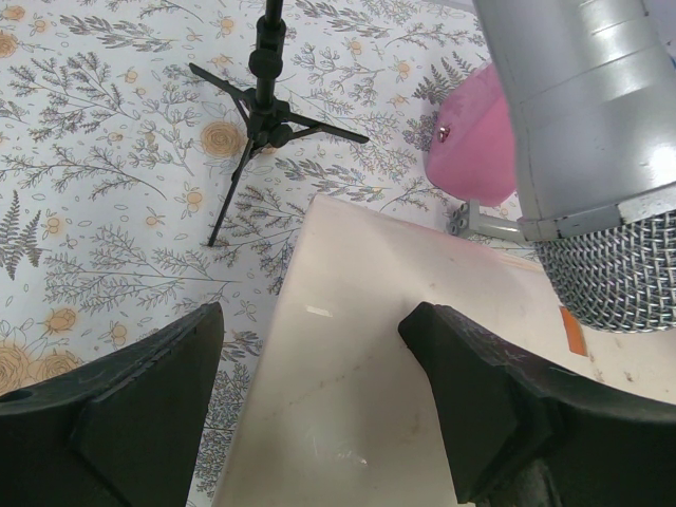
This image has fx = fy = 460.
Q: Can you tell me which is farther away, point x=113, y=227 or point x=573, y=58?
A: point x=113, y=227
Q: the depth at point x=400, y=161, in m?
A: 0.465
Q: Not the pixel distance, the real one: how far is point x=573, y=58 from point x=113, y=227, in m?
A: 0.370
